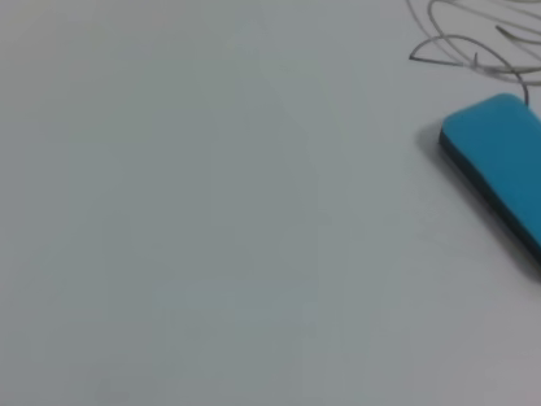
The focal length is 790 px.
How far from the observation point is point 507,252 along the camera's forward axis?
1.262 ft

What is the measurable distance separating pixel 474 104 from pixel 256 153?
123 mm

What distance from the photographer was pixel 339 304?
367 millimetres

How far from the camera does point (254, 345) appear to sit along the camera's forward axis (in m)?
0.353

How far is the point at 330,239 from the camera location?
1.276 feet

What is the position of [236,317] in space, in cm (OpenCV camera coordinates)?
(-1.5, 5.2, 36.2)

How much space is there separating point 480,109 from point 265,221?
0.127 meters

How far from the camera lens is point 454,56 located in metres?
0.458

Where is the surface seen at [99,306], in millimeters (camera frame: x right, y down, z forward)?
(-80, 48, 364)

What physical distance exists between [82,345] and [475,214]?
200 mm

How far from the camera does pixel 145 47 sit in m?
0.460

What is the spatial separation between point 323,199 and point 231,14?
0.141 m

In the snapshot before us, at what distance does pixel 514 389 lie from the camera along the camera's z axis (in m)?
0.343

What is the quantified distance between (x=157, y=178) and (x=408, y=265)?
13.5 centimetres

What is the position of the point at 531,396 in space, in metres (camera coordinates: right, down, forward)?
(0.109, 0.081, 0.341)

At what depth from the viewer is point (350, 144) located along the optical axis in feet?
1.390

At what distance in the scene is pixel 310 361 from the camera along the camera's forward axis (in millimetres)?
349

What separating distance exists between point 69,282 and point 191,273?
0.191 feet
